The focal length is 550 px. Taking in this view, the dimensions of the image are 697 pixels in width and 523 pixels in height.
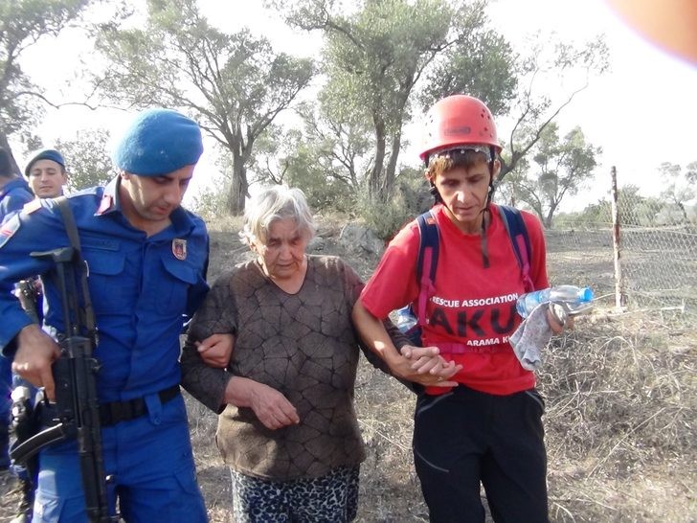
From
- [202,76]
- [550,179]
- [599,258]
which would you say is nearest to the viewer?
[599,258]

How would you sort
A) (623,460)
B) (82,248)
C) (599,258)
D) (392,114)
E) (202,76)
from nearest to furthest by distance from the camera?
1. (82,248)
2. (623,460)
3. (599,258)
4. (392,114)
5. (202,76)

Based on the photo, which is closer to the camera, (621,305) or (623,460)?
(623,460)

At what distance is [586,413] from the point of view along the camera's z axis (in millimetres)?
3842

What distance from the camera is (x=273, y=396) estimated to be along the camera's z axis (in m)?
1.86

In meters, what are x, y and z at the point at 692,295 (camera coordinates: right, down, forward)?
(3.86, 0.38, 6.20)

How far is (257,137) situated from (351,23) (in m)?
8.23

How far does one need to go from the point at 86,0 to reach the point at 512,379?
636 inches

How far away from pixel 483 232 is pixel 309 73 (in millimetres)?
18683

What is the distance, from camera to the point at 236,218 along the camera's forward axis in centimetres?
1399

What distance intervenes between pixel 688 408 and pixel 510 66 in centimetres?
1336

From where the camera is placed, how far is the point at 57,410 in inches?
67.5

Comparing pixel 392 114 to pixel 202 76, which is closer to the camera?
pixel 392 114

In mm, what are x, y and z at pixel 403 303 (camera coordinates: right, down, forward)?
(198, 150, 1989)

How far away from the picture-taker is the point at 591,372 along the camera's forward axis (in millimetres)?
4051

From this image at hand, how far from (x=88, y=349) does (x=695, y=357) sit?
14.6 ft

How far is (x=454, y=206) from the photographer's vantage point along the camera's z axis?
1.89 metres

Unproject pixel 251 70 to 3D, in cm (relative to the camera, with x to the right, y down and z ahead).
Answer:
(-331, -652, 1886)

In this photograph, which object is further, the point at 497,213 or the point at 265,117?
the point at 265,117

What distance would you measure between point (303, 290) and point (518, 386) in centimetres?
84

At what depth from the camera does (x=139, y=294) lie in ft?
6.13

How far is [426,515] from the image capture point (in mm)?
3088

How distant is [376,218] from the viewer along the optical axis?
36.1 ft
